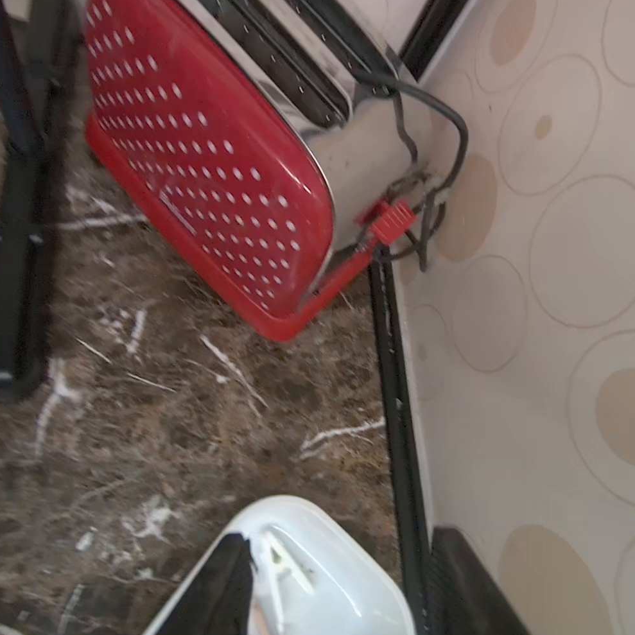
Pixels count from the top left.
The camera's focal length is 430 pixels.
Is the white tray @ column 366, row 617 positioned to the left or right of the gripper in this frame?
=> Right, I think.
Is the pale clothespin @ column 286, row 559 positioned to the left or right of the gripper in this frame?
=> Left, I think.
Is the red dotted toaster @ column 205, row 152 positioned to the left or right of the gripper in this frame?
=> Left, I think.
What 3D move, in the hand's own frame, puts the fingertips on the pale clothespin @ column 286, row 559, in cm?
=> In the gripper's frame, the offset from the fingertips to the pale clothespin @ column 286, row 559 is 4.5 cm to the left, 23.1 cm down and 15.9 cm forward.
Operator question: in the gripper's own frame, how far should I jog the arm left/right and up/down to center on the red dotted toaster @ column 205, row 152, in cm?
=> You'd move 9.5 cm to the left and 4.4 cm up.
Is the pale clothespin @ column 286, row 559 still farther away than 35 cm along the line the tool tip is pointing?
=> no
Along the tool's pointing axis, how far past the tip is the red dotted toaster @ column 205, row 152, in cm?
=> The red dotted toaster @ column 205, row 152 is 24.7 cm ahead.
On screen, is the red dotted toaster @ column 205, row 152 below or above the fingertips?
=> In the photo, the red dotted toaster @ column 205, row 152 is above the fingertips.
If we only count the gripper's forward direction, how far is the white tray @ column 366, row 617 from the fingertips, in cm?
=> 14.1 cm more.
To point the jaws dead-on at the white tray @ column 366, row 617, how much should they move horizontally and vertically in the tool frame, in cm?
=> Aligning the claw with the white tray @ column 366, row 617 in the end effector's frame takes 1.9 cm to the right and 27.1 cm down.
